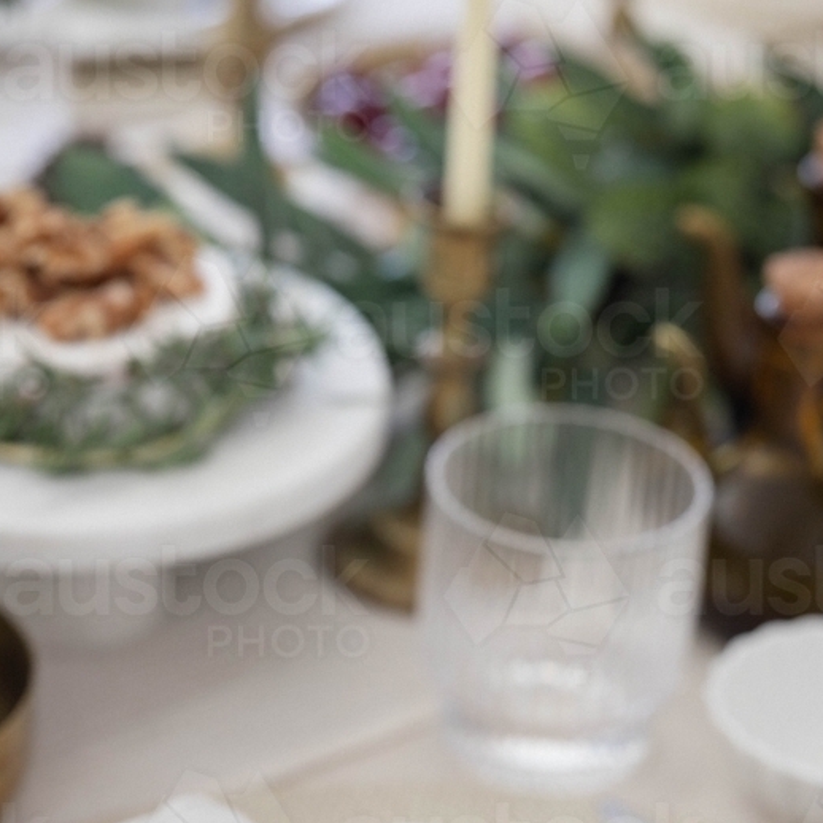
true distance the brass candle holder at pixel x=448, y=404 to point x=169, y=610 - 4 inches.
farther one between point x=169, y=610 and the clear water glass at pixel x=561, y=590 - Point x=169, y=610.
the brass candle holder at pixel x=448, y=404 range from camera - 33 inches.
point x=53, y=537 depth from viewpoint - 28 inches.
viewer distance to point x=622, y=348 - 36 inches.
